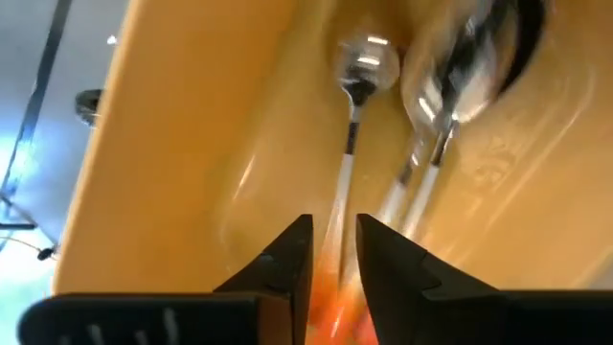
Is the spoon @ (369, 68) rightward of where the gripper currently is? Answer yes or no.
yes
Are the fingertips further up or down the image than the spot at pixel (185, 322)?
up
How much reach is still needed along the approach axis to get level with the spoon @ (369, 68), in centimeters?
3.1 cm
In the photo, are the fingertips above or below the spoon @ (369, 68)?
below
